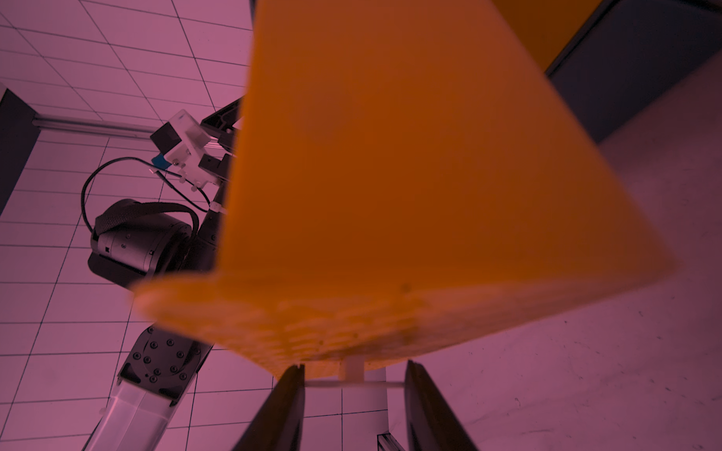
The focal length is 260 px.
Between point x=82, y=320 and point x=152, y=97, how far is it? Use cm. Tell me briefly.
Roughly 52.1 cm in a straight line.
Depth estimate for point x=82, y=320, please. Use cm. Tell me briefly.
Maybe 58.2 cm.
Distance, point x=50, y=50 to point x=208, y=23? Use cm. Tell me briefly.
My estimate is 36.6 cm.
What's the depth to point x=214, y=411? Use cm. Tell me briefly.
About 56.7 cm from the camera.
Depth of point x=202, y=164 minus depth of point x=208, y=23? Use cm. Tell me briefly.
I'd say -25.4 cm.
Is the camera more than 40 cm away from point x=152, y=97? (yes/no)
Yes.
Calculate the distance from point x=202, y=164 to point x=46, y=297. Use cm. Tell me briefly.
approx 70.2 cm
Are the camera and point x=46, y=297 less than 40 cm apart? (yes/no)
No.
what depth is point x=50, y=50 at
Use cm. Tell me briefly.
53.8 cm.
